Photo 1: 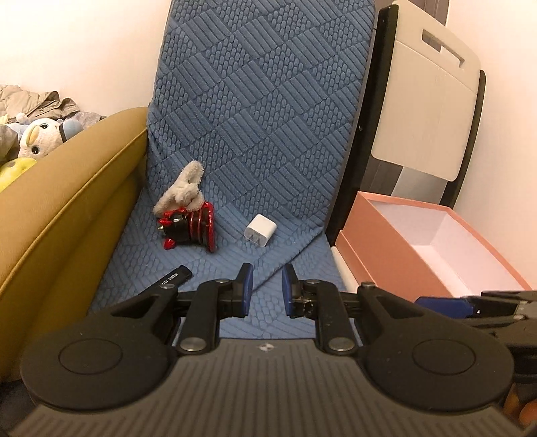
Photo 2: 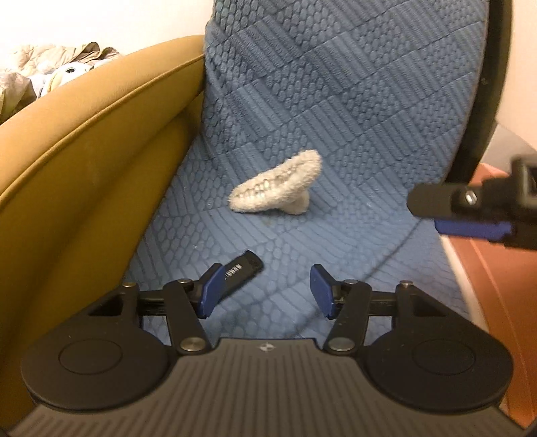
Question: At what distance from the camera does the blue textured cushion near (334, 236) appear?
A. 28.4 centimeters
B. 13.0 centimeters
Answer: A

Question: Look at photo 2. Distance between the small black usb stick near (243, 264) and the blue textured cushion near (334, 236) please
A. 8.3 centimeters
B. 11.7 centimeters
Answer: B

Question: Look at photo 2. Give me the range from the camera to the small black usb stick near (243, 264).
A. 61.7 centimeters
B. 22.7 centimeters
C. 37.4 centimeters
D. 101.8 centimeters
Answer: B

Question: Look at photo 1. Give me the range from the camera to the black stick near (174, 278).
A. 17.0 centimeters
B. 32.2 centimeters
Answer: B

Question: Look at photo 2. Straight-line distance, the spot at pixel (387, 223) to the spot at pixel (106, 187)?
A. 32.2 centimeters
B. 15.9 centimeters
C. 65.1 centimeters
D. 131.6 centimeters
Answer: A

